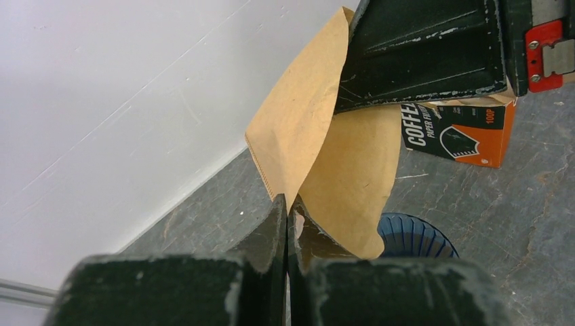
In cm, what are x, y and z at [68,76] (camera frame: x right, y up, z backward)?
(-37.3, 14.6, -48.5)

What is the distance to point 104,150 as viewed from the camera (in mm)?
577

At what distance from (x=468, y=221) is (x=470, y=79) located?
0.335 metres

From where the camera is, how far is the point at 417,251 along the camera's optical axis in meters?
0.240

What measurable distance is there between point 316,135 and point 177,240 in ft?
1.937

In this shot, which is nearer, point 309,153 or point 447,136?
point 309,153

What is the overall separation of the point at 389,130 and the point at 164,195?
0.651 metres

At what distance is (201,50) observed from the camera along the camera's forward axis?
21.67 inches

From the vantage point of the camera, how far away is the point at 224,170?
26.61 inches

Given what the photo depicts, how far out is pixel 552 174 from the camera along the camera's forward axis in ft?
1.203

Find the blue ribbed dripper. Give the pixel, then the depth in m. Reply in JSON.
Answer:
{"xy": [417, 238], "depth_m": 0.233}

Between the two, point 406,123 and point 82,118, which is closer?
point 406,123

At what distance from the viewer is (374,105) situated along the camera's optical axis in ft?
0.451

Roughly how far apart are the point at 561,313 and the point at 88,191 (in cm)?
77.2

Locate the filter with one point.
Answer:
[326,149]

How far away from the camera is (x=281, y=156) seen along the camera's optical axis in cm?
14.0

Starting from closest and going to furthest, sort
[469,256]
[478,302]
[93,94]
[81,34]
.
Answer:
[478,302], [469,256], [81,34], [93,94]

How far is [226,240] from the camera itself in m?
0.559

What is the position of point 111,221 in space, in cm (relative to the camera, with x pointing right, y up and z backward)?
(-41.6, -13.1, -67.1)
